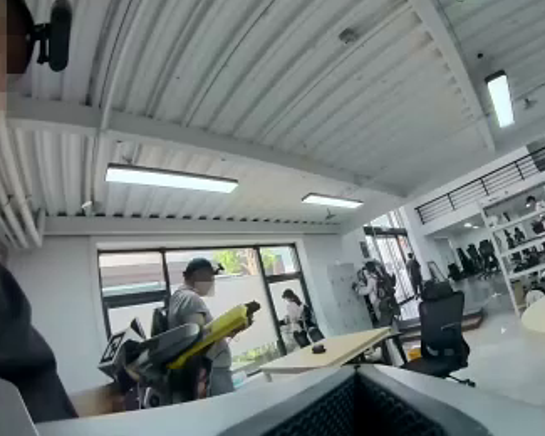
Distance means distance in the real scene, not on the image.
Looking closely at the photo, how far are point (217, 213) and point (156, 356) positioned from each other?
3860 millimetres

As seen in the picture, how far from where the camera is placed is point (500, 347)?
1.887m

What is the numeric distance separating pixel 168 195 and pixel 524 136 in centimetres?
546.3

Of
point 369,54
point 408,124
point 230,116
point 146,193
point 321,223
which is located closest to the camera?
point 369,54

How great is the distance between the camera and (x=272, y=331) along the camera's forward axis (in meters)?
4.376

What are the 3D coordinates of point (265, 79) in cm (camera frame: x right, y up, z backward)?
(-9.9, 108.8, -195.2)

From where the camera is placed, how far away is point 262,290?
4622mm

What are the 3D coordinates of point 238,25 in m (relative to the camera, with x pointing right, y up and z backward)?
(-0.285, 1.216, -1.493)

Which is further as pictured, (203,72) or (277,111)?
(277,111)

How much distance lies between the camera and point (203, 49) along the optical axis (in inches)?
63.88

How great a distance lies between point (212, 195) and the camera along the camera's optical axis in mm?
3498

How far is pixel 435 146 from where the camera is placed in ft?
10.590

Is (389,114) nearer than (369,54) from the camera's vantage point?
No

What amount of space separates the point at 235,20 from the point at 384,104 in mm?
1655

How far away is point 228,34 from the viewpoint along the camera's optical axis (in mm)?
1547

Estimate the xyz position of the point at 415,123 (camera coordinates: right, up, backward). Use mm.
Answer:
(1672, 1227, -2694)

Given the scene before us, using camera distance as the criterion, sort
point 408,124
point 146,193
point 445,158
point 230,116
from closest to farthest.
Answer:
1. point 230,116
2. point 408,124
3. point 146,193
4. point 445,158

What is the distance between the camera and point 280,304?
184.04 inches

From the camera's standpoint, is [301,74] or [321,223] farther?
[321,223]

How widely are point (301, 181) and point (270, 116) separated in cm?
147.3

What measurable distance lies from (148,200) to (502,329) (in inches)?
199.92

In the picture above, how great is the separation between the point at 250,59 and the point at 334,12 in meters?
0.662

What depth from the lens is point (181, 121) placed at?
222.1 centimetres
